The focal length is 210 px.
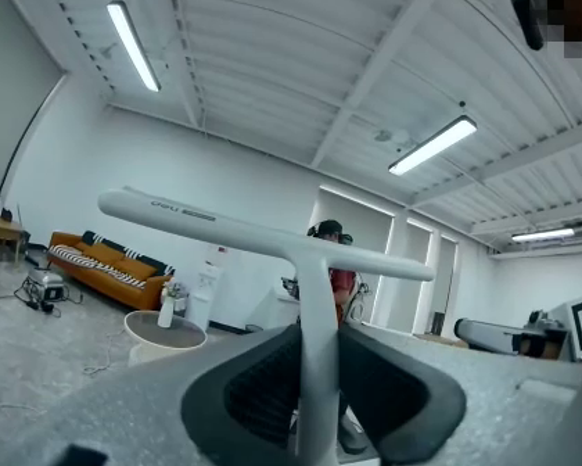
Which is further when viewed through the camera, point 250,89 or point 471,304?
point 471,304

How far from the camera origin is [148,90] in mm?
2622

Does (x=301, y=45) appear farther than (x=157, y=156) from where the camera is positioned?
No

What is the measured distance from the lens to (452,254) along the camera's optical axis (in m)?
3.901

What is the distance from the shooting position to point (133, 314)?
1.404 meters

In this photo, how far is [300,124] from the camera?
8.381 feet

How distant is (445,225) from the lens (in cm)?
384.7

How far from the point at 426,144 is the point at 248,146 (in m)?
2.479

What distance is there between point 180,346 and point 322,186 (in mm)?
2971

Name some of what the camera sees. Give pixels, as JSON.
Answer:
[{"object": "squeegee", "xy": [312, 290]}]

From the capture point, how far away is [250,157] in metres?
3.282

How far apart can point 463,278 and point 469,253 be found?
25.13 inches

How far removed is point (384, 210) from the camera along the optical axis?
3.685 metres

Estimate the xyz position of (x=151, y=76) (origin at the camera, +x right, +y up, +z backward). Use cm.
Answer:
(-160.1, 167.7, -179.6)

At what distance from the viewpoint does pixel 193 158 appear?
3.123 metres

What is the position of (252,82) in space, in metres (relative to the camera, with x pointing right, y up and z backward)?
(-0.474, 1.680, -2.048)

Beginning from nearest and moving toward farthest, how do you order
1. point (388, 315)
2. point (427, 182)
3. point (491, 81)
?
point (491, 81) → point (427, 182) → point (388, 315)

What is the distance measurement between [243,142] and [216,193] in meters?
0.884
